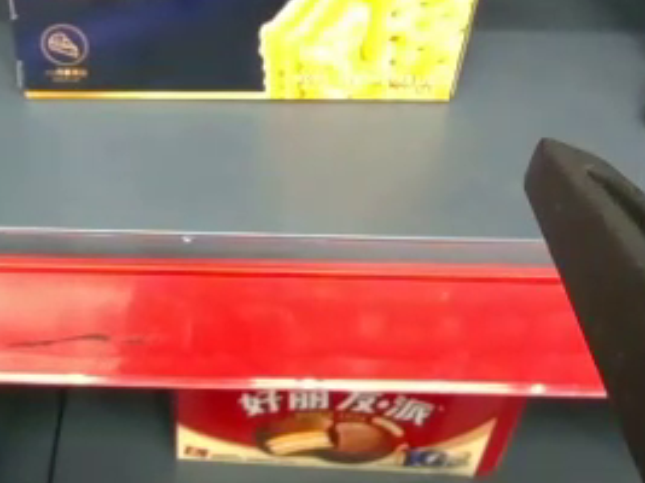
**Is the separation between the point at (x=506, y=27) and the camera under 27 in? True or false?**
True

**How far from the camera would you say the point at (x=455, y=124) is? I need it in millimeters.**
About 300 mm

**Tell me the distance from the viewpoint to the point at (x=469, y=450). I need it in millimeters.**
About 657 mm

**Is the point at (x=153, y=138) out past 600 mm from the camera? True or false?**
False

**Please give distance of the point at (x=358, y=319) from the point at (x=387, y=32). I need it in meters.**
About 0.106 m

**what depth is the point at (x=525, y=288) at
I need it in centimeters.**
About 25.7 cm

